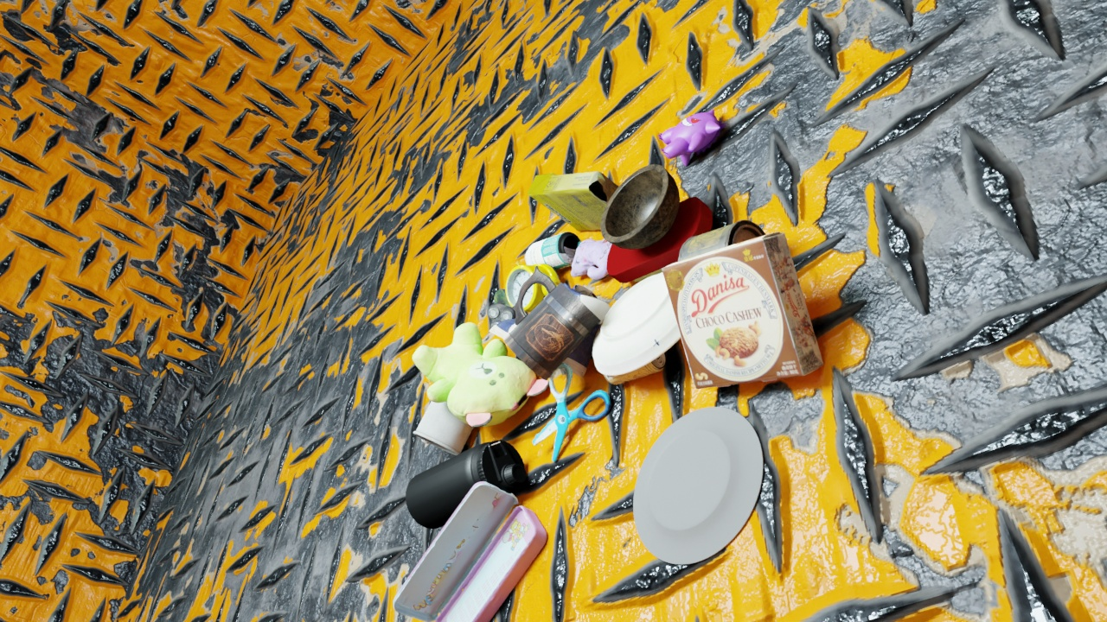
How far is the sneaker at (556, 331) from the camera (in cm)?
117.9
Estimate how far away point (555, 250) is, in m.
1.28
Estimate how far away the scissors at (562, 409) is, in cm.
106.0
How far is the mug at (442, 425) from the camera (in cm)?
128.2
